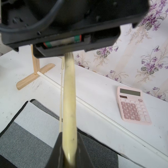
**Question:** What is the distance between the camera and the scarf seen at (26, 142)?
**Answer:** 0.244 m

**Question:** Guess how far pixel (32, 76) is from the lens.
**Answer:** 0.404 m

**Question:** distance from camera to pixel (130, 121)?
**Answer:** 0.399 m

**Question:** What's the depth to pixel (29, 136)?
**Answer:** 0.255 m

